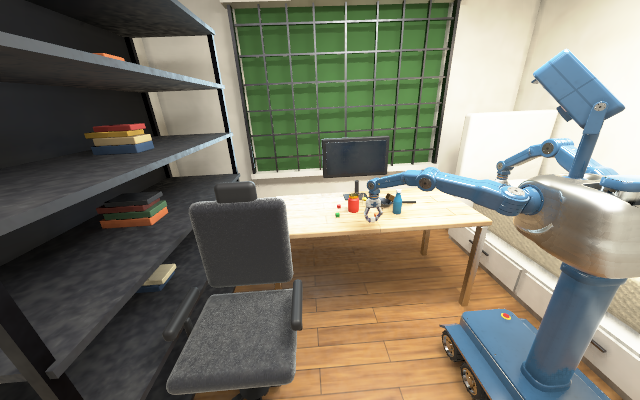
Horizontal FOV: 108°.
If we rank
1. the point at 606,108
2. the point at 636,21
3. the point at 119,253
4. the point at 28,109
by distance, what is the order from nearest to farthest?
the point at 606,108, the point at 119,253, the point at 28,109, the point at 636,21

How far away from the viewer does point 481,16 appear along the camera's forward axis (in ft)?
7.65

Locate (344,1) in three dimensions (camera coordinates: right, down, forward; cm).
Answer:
(22.4, -181.7, 214.3)

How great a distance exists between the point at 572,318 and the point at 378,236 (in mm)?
1920

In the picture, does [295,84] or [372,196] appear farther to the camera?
[295,84]

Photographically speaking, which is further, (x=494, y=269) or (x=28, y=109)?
(x=494, y=269)

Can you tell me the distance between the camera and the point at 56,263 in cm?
105.2

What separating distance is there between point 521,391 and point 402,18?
284.0 cm

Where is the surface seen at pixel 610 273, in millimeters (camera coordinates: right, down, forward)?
(914, 231, 737)

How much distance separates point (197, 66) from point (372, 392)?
9.949 ft

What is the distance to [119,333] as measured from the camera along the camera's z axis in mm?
1164

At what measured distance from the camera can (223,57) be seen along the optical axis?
2.33 meters

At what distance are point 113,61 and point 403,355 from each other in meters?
2.07

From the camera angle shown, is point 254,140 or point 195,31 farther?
point 254,140

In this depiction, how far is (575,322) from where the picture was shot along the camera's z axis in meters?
0.90

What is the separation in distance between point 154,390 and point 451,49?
353.6 cm

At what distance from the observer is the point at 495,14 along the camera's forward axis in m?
2.33

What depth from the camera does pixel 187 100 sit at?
245.6 cm

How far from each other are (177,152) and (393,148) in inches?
85.55

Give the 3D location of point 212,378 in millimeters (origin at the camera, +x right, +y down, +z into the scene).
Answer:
(-426, 707, 928)

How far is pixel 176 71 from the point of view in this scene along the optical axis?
235.2cm

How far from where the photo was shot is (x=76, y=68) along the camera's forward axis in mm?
857

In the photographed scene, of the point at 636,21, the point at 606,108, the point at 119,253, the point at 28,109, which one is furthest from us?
the point at 636,21
